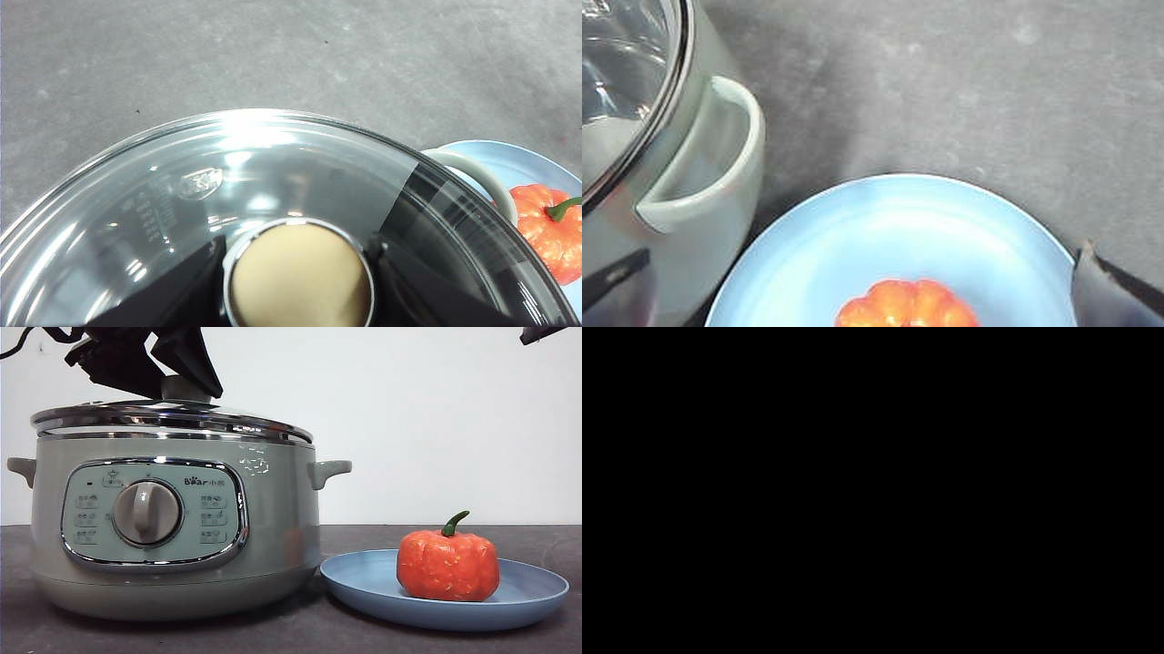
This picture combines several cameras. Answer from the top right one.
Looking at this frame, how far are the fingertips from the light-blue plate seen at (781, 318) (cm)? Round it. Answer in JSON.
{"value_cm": 24}
